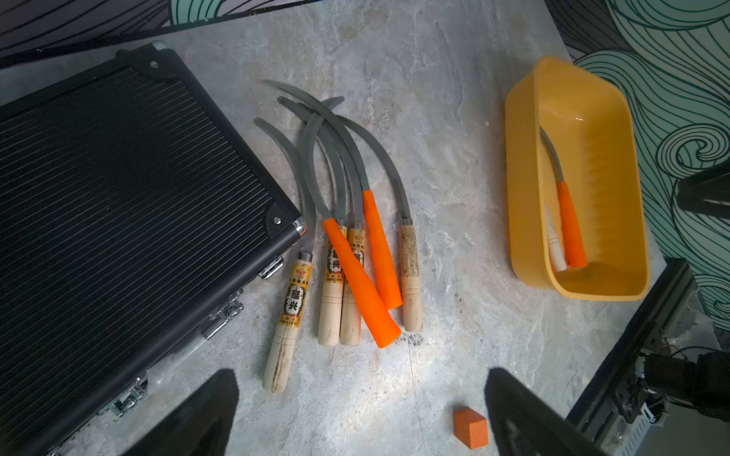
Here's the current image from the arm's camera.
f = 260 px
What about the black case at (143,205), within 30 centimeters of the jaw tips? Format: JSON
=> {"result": true}
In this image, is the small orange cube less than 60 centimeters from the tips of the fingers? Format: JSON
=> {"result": true}
